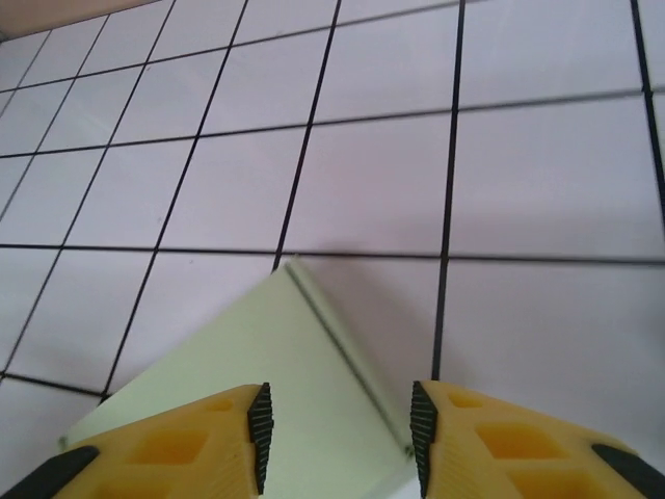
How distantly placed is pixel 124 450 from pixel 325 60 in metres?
0.311

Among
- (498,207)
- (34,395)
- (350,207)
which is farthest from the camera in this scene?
(34,395)

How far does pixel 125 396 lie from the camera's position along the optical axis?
20.7 cm

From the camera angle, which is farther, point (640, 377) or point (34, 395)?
point (34, 395)

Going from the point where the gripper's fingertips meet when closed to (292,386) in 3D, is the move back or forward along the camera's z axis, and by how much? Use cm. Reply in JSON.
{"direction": "forward", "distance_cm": 9.3}

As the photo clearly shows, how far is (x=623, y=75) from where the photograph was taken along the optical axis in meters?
0.227

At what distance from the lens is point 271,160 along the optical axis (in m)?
0.290

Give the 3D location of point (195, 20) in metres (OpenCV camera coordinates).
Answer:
(-0.136, -0.232, 0.405)

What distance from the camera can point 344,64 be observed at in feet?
1.004

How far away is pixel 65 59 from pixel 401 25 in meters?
0.395

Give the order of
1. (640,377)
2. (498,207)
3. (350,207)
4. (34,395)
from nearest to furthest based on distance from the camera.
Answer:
1. (640,377)
2. (498,207)
3. (350,207)
4. (34,395)

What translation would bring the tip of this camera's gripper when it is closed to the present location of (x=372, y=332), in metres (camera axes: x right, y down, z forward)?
(0.019, 0.006, 0.121)

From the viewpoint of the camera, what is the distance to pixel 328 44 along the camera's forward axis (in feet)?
1.055

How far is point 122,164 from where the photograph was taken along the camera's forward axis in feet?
1.137

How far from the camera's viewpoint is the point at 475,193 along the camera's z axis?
22.7 cm

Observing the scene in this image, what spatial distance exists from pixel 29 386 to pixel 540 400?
31.5 cm

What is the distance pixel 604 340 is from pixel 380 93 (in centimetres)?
20.1

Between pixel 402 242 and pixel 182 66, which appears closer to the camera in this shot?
pixel 402 242

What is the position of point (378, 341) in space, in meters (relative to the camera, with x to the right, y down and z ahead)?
(0.024, 0.045, 0.211)

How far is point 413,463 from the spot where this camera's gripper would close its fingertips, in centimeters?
11.2

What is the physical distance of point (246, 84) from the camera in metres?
0.335

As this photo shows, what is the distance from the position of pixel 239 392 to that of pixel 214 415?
11 mm

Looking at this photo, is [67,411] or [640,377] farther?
[67,411]

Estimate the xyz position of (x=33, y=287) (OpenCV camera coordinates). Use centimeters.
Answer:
(-23.4, 2.6, 31.9)

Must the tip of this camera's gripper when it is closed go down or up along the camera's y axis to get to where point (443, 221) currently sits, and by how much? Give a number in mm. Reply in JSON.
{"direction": "up", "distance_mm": 52}

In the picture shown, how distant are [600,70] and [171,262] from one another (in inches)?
11.42

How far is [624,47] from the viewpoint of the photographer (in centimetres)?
23.4
